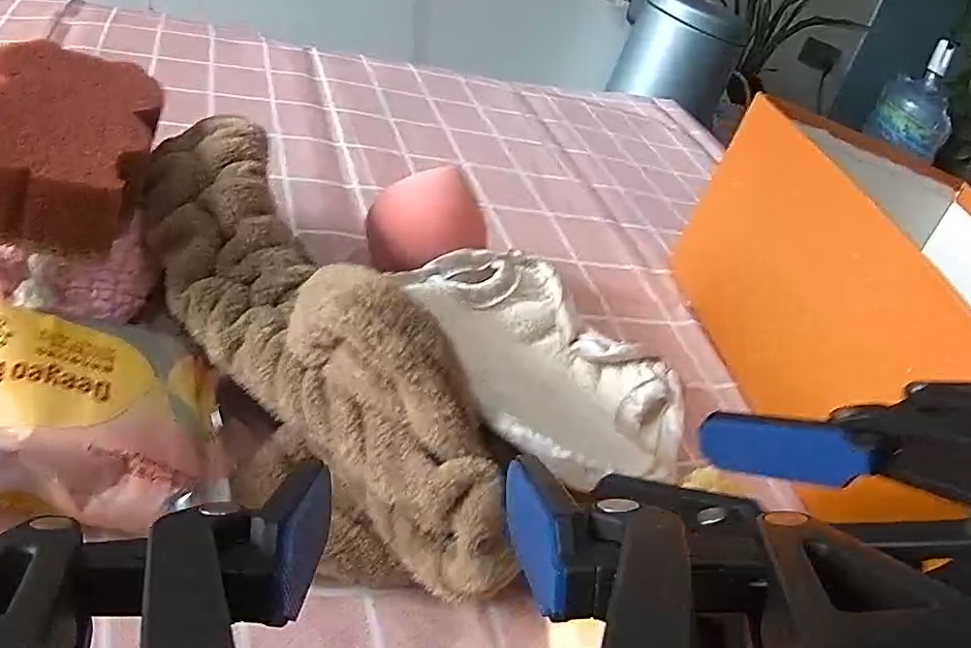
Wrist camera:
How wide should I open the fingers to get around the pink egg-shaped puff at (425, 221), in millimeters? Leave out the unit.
50
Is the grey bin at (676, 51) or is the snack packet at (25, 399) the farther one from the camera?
grey bin
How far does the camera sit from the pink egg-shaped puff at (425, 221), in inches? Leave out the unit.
12
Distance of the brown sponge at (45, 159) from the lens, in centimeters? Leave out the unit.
22
